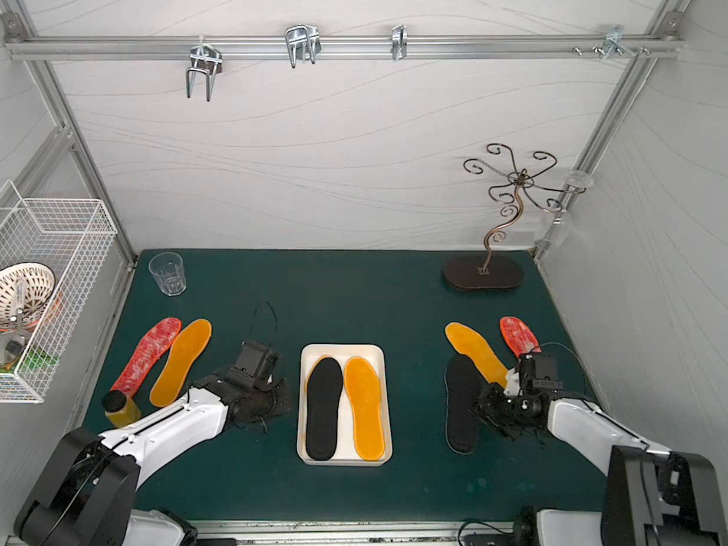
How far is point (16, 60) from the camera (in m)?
0.801
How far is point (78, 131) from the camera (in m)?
0.969
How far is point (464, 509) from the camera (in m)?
0.826
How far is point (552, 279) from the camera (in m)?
1.255
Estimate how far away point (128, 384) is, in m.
0.972
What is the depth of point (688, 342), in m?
0.782
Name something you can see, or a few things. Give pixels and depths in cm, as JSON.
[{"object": "white plastic strainer", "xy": [12, 294], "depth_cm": 68.1}, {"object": "dark metal jewelry stand", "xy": [474, 272], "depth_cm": 119.3}, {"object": "left metal hook", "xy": [206, 59], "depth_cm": 80.4}, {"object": "right metal bracket", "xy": [613, 40], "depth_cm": 78.4}, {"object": "horizontal aluminium rail", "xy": [17, 48], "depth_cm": 78.8}, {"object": "clear drinking glass", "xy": [167, 268], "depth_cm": 114.9}]
